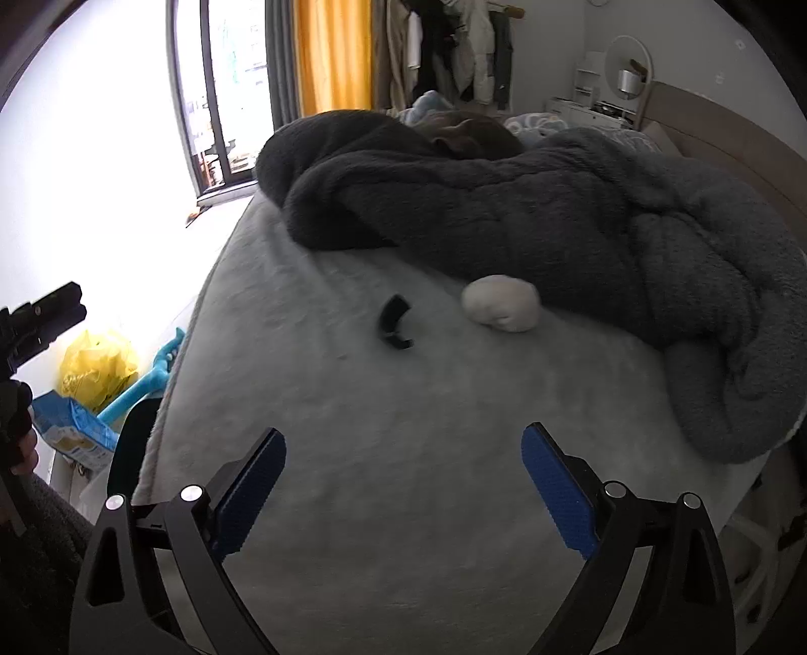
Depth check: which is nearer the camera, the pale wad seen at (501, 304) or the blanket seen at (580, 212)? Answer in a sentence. Between the pale wad seen at (501, 304) and the blanket seen at (580, 212), the one closer to the camera is the pale wad.
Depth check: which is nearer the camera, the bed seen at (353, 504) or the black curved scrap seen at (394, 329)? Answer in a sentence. Between the bed seen at (353, 504) and the black curved scrap seen at (394, 329), the one closer to the camera is the bed.
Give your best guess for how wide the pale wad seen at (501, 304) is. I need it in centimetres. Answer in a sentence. For the pale wad seen at (501, 304), the width is 4.7 centimetres.
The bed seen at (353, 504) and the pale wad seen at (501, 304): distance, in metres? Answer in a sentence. A straight line from the bed seen at (353, 504) to the pale wad seen at (501, 304) would be 0.185 metres long.
